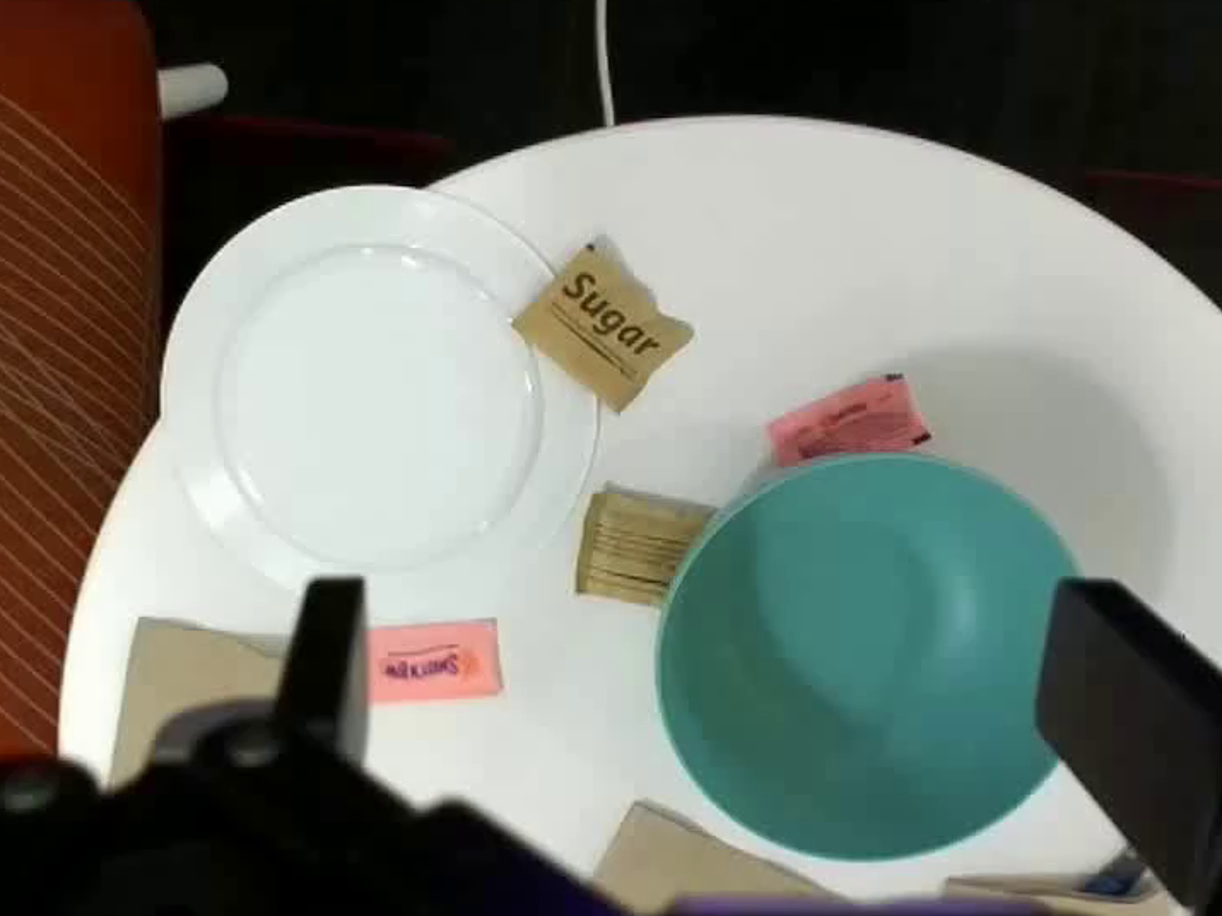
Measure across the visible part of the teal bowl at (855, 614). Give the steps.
Physical span ~ 16.7 cm
Edges: (843, 859), (879, 455)
Apparent span = sqrt((879 - 843)**2 + (859 - 455)**2) = 406 px
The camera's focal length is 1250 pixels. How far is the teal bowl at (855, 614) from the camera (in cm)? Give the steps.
Distance from the camera = focal length * physical span / apparent span = 1250 * 16.7 / 406 = 51.4 cm
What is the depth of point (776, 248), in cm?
52.7
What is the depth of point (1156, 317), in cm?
52.2
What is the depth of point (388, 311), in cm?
53.3
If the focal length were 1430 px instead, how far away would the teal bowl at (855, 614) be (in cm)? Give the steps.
Distance from the camera = focal length * physical span / apparent span = 1430 * 16.7 / 406 = 58.8 cm
